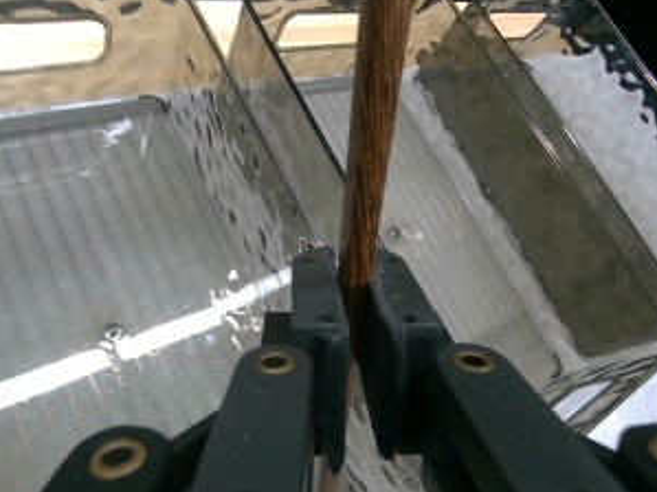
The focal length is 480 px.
**Question:** Pick the farther one: the point at (455, 486) or the point at (245, 218).
**Answer:** The point at (245, 218).

**Question:** Roughly how far is the point at (181, 16) from the point at (482, 332) in the actual scene in mm? A rough figure will do.
**Answer:** They're about 252 millimetres apart.

**Question:** Estimate the distance that separates the point at (168, 277) and the point at (521, 310). Answer in mm. A rough figure will do.
**Answer:** Just about 235 millimetres.

**Question:** Say which is nearer to the lens: the point at (168, 277) or the point at (521, 310).
**Answer:** The point at (168, 277).

